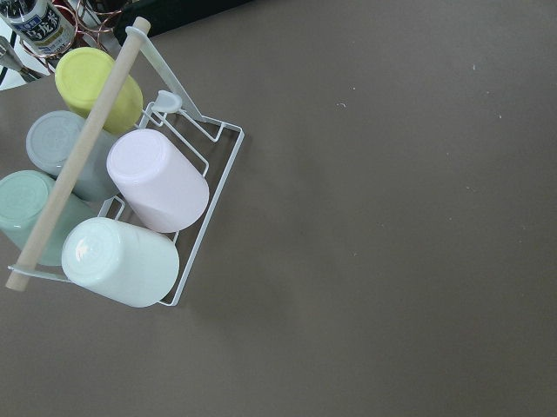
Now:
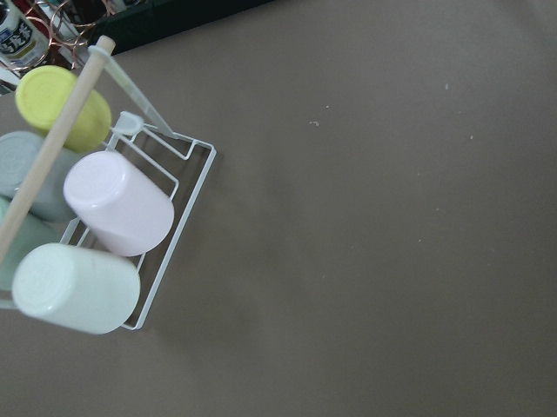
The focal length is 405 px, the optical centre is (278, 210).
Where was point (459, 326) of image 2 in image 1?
[489, 300]
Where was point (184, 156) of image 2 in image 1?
[214, 138]
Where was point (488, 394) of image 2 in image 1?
[520, 367]
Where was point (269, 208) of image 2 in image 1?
[298, 187]
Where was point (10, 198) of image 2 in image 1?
[53, 175]
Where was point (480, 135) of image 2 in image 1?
[508, 112]
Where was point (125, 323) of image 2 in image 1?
[163, 300]
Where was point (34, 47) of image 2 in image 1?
[61, 34]
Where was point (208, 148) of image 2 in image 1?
[236, 131]
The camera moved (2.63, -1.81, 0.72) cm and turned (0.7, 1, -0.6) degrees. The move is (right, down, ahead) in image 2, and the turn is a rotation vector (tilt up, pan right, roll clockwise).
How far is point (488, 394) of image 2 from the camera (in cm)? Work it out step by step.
Match in image 1: (520, 367)
Lens distortion: small
With the camera's turn undone = (520, 367) rotated by (-0.7, -1, 0.6) degrees = (510, 374)
Disparity in x = 510 - 488 = 22 px
Pixels from centre = 510 - 278 = 232 px
Depth = (focal length · move right - pixels from centre · move ahead) / disparity = (405 · 2.63 - 232 · 0.72) / 22 = (1065.15 - 167.04) / 22 = 898.11 / 22 = 40.8 cm
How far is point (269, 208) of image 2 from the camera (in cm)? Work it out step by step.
Match in image 1: (298, 187)
Lens distortion: small
With the camera's turn undone = (298, 187) rotated by (-0.7, -1, 0.6) degrees = (291, 192)
Disparity in x = 291 - 269 = 22 px
Pixels from centre = 291 - 278 = 13 px
Depth = (focal length · move right - pixels from centre · move ahead) / disparity = (405 · 2.63 - 13 · 0.72) / 22 = (1065.15 - 9.36) / 22 = 1055.79 / 22 = 48.0 cm
